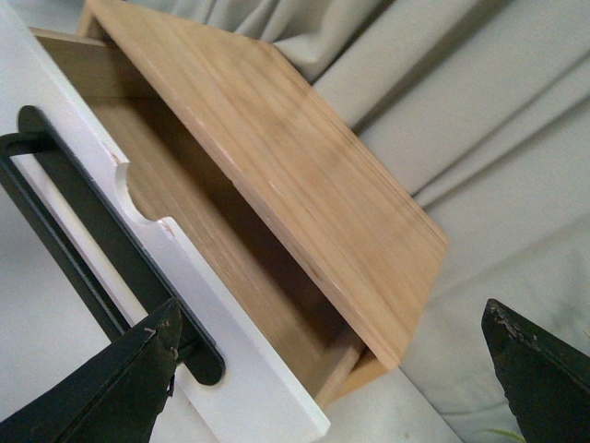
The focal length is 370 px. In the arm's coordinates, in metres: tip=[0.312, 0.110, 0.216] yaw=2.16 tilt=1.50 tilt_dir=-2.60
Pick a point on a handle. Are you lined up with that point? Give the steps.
Handle: pixel (71, 252)
Going straight down, the gripper lands at: (201, 413)
Error right in the image: about -0.073 m
Error up in the image: about 0.079 m
Image right, in the arm's axes = (cos(yaw), sin(yaw)) = (cos(2.16), sin(2.16)) = (-0.556, 0.831)
Image up, in the arm's axes = (-sin(yaw), cos(yaw)) = (-0.831, -0.556)
Move = error right * image right + error up * image up = -0.073 * (-0.556, 0.831) + 0.079 * (-0.831, -0.556) = (-0.025, -0.105) m
New position = tip + move = (0.312, 0.110) + (-0.025, -0.105) = (0.287, 0.005) m
Length of the move = sqrt((-0.025)^2 + (-0.105)^2) = 0.108 m
Lined up (within 0.02 m)? 0.108 >= 0.02, so no
